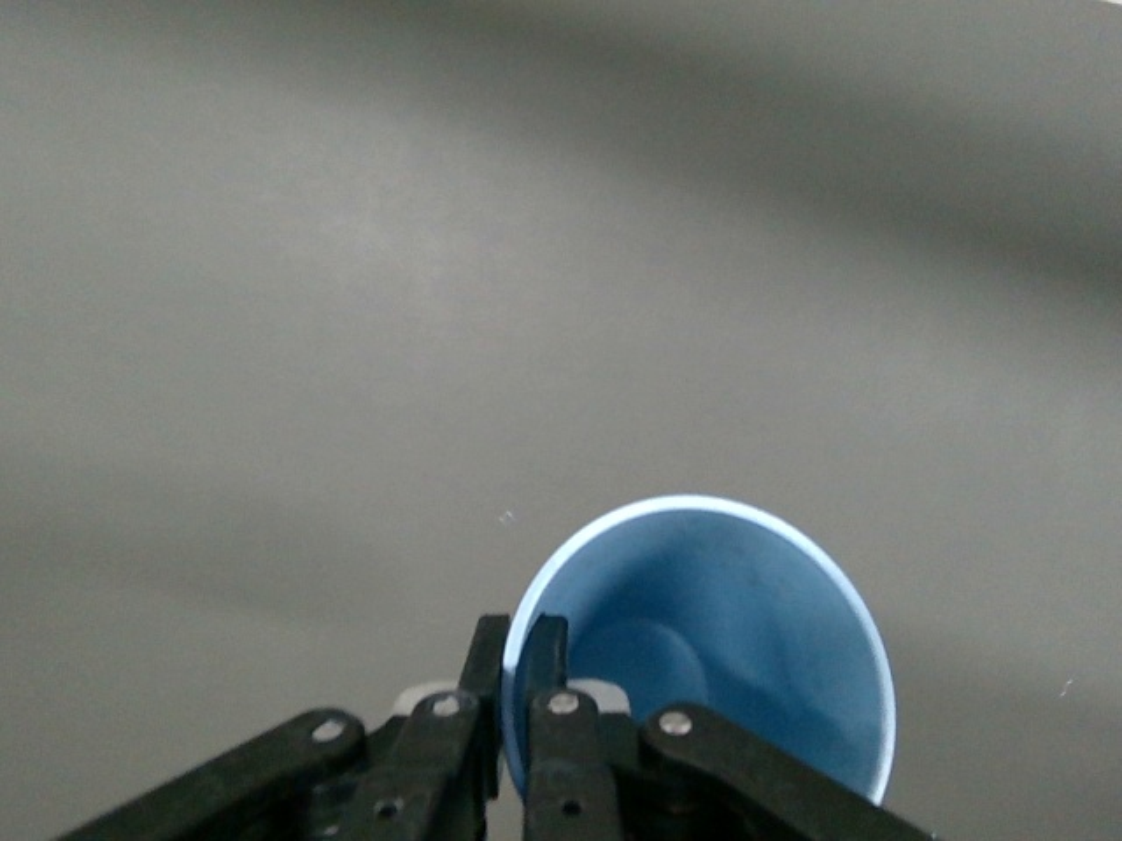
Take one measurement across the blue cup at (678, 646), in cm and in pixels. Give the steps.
Actual span ~ 7.9 cm
Edges: (506, 642), (883, 651)
Apparent span = sqrt((883 - 506)**2 + (651 - 642)**2) = 377 px
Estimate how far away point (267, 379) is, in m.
0.50
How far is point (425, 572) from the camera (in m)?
0.51
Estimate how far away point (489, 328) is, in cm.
50.0
